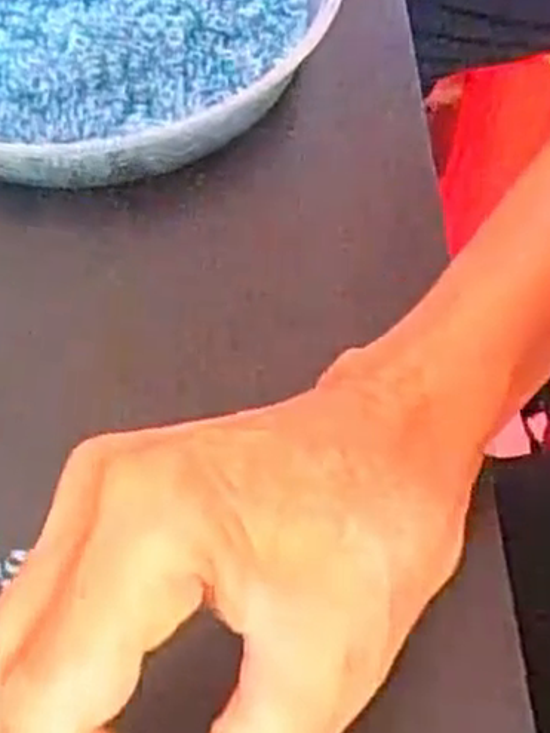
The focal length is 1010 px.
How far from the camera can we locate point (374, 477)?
227 millimetres

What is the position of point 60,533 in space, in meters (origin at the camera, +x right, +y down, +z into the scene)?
(-0.047, 0.036, 0.226)

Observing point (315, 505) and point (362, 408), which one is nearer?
point (315, 505)

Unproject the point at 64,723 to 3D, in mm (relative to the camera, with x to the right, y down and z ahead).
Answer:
(-40, 65, 200)

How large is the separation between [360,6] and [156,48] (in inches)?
6.43

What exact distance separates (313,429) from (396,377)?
0.029 meters

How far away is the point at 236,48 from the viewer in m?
0.412

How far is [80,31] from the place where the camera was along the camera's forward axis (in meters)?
0.413

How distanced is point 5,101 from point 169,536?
249mm

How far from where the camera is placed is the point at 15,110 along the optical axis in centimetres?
39.2

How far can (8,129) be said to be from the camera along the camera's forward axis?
1.269 feet

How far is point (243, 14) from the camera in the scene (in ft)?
1.381

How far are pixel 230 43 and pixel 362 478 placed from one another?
25.0cm

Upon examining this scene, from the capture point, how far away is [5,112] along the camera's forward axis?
1.282ft

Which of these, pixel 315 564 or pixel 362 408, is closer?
pixel 315 564

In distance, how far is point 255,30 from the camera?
418 mm

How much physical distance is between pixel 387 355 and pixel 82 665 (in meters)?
0.106

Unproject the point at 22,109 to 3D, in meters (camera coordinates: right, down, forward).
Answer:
(-0.102, -0.104, 0.392)

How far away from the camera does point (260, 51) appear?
1.351 ft
